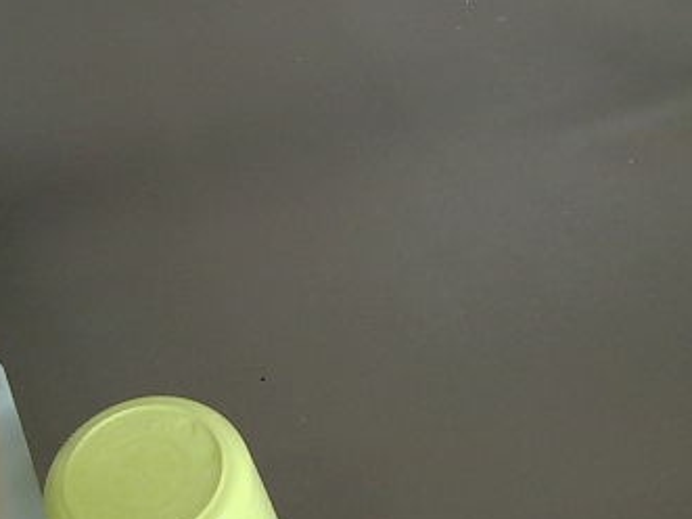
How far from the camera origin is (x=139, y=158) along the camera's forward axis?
620 millimetres

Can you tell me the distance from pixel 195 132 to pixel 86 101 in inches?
3.51

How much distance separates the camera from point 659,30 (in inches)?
29.44

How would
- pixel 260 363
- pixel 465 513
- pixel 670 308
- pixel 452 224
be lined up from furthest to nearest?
1. pixel 452 224
2. pixel 670 308
3. pixel 260 363
4. pixel 465 513

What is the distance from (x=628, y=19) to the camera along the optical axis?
761 millimetres

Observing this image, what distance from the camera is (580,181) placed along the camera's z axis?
614mm

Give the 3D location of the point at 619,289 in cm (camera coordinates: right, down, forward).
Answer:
(14.9, 1.6, 54.4)

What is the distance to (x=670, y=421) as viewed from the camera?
480 millimetres

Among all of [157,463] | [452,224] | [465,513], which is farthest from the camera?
[452,224]

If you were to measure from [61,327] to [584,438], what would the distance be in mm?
273

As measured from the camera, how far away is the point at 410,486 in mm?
448

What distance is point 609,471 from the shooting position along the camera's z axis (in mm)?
458

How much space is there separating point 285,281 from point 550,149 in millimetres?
208

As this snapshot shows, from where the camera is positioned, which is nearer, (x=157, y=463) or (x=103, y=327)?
(x=157, y=463)

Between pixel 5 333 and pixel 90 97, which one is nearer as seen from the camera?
pixel 5 333

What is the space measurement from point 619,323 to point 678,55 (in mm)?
285

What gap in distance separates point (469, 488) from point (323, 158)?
0.26 meters

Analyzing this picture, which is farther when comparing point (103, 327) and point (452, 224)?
point (452, 224)

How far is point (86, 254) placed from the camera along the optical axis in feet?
1.81

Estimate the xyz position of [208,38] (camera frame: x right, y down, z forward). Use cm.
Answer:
(-10.6, -16.9, 73.2)

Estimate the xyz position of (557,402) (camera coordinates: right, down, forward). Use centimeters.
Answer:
(10.3, 7.0, 48.5)

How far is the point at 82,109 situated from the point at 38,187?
86 mm

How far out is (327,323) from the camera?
51.9 centimetres
